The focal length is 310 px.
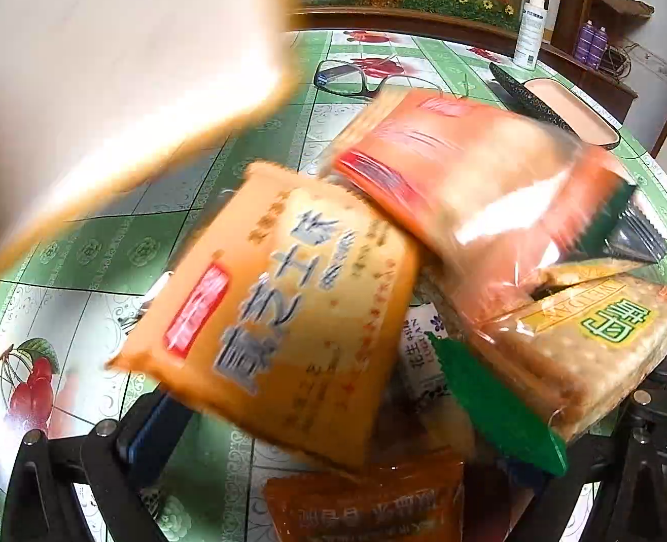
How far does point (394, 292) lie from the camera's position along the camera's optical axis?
0.316ft

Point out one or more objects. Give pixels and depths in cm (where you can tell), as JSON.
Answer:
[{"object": "orange cracker packet", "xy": [278, 313], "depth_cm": 8.4}, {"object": "brown-orange sachet", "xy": [370, 521], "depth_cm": 6.6}, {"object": "red-orange packet", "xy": [466, 166]}, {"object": "small white packet", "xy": [423, 349], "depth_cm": 11.8}]

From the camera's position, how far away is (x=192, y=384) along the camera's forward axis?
2.76 inches

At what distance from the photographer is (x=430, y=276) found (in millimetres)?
109

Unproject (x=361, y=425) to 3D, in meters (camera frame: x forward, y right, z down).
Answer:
(0.077, 0.008, 0.042)

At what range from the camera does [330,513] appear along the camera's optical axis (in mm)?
67

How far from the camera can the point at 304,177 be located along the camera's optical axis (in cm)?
11.3

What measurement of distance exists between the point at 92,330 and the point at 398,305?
14.7 centimetres

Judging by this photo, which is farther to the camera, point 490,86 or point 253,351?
point 490,86

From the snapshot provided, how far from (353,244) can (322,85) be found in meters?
0.250

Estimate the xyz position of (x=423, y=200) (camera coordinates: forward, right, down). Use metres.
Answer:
(0.105, 0.032, -0.025)

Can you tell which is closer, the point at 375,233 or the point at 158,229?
the point at 375,233

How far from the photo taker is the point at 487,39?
0.884 meters

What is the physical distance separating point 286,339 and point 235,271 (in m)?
0.025

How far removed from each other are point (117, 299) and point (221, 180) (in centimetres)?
9.8

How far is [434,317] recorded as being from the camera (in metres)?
0.126

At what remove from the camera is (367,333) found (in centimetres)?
8.8

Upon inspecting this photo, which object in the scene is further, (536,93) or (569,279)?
(536,93)
